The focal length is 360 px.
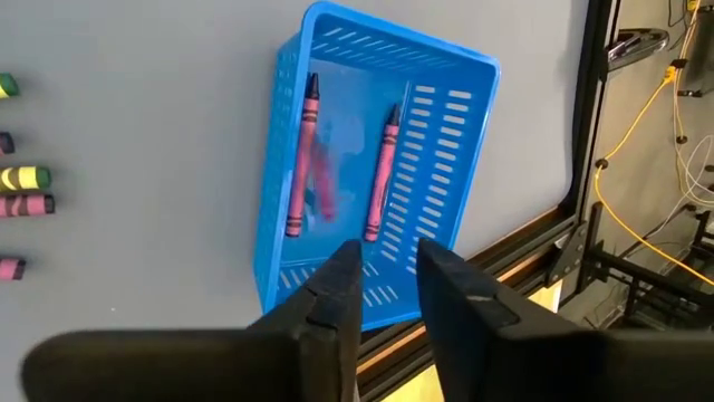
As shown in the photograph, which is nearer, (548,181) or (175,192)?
(175,192)

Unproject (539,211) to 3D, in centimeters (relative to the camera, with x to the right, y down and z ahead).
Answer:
(18.2, 1.2, 35.9)

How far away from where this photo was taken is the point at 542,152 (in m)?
0.330

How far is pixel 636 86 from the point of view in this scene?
2.073 meters

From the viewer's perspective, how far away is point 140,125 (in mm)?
159

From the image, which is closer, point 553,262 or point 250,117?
point 250,117

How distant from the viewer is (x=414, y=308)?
0.218m

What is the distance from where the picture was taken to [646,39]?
1.010ft

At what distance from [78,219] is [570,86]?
0.369 metres

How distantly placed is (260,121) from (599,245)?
2949 mm

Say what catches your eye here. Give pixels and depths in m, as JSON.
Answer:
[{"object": "blue basket", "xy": [369, 168], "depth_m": 0.232}]

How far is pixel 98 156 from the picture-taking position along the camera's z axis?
0.508ft

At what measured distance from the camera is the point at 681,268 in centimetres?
354.3

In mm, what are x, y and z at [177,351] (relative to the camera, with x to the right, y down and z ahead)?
(-17, 14, 34)

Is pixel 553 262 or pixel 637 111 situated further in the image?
pixel 637 111

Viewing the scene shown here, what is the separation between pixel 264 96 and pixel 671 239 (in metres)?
4.306

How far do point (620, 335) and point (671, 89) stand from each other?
3.133m

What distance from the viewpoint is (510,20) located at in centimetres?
25.5
